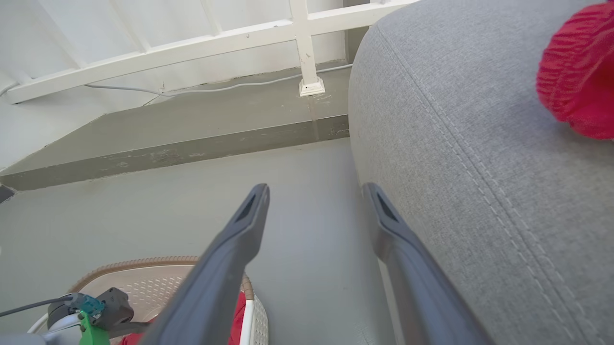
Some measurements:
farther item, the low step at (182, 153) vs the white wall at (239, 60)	The white wall
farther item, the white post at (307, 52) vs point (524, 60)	The white post at (307, 52)
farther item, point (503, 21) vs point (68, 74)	Point (68, 74)
